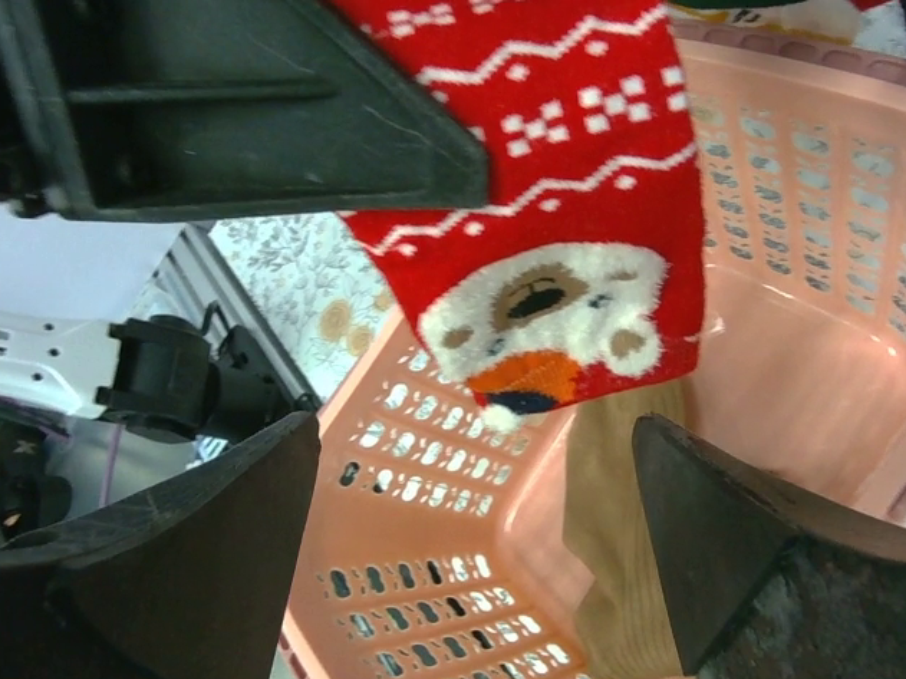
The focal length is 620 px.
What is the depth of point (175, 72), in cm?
12.1
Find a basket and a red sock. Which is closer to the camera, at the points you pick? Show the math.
Basket: at (889, 201), depth ≈ 22.5 cm
Red sock: at (546, 283), depth ≈ 15.1 cm
Compare the depths: 15.1 < 22.5
Closer to the camera: red sock
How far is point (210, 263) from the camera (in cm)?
68.3
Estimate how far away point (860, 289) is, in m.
0.29
